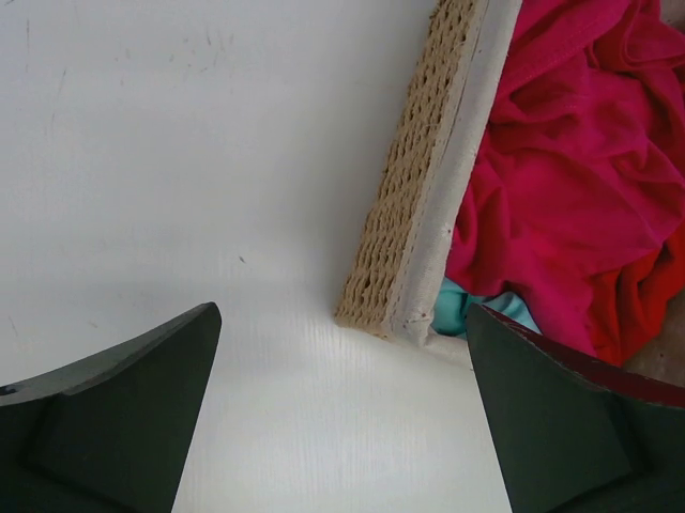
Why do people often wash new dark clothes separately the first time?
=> Because loose dye can run and stain lighter clothes.
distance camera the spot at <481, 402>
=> approx. 16.0 inches
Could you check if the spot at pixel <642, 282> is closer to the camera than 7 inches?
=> no
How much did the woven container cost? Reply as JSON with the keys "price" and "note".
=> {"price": null, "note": "I can't tell the price from the photo."}
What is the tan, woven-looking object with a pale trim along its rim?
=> A woven basket or bin
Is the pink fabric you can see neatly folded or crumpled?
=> Crumpled
